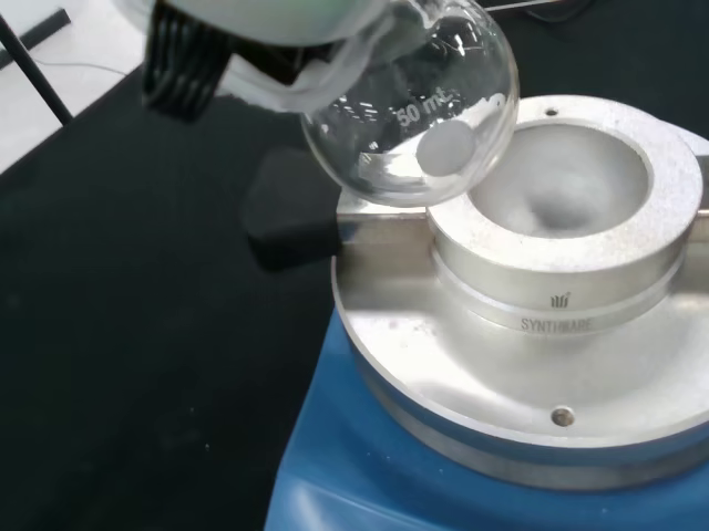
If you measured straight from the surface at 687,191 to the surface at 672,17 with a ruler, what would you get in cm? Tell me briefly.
About 32.7 cm.

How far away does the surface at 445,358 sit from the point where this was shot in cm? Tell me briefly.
That's 19.4 cm.

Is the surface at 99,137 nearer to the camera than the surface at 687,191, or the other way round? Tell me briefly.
Should be the surface at 687,191.

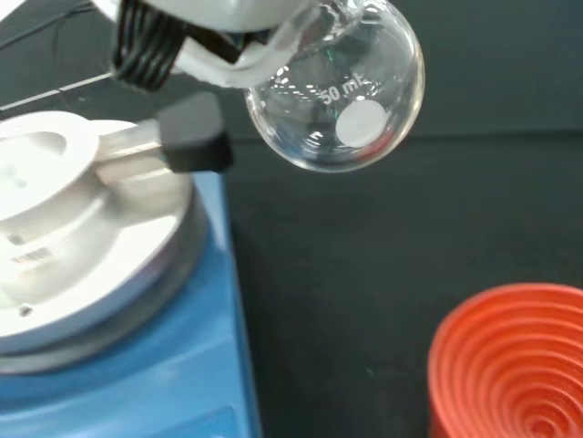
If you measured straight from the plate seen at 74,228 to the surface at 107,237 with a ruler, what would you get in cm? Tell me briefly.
About 1.4 cm.

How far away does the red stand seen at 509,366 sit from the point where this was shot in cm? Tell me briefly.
That's 24.3 cm.

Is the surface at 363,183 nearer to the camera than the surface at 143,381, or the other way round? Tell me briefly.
Should be the surface at 143,381.

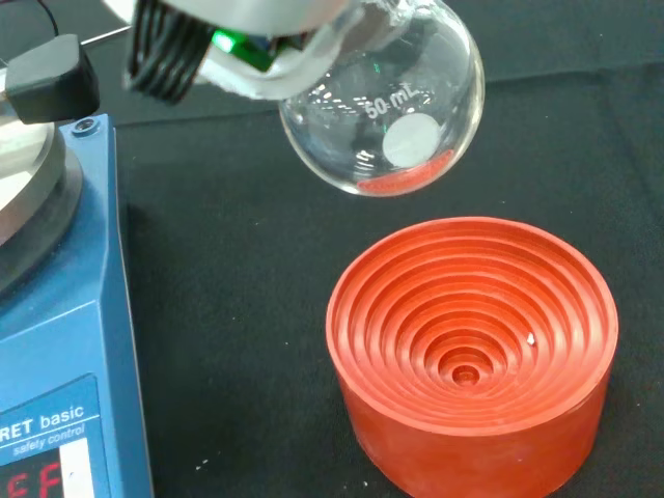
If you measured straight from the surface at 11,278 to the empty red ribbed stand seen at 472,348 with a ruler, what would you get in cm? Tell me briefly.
About 17.7 cm.

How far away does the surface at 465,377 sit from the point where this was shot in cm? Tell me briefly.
That's 24.6 cm.

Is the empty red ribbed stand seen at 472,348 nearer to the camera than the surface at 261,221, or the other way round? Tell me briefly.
Should be the empty red ribbed stand seen at 472,348.

